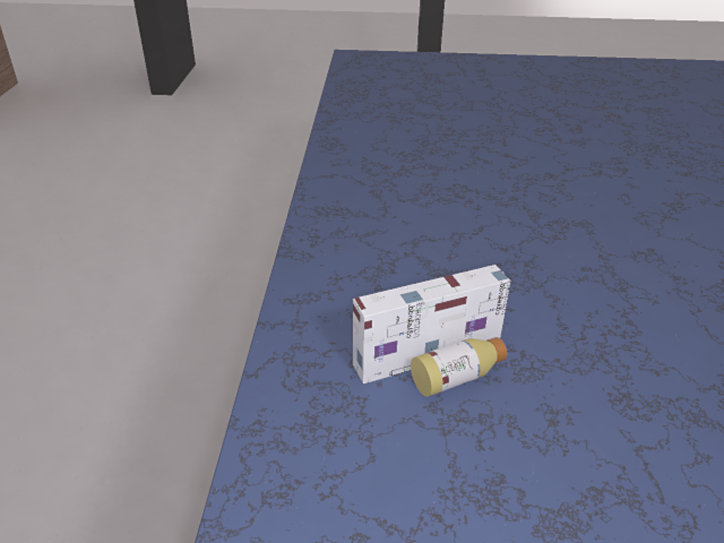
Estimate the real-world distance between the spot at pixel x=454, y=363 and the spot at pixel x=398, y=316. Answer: 9 centimeters.
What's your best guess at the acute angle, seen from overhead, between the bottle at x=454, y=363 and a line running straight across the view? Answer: 26°.
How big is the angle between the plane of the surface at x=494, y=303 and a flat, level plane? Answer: 90°.
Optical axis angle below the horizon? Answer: 36°.
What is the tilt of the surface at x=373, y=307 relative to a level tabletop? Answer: 1°.
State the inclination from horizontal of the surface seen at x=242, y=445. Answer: 0°.
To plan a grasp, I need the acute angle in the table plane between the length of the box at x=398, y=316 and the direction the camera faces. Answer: 68°.
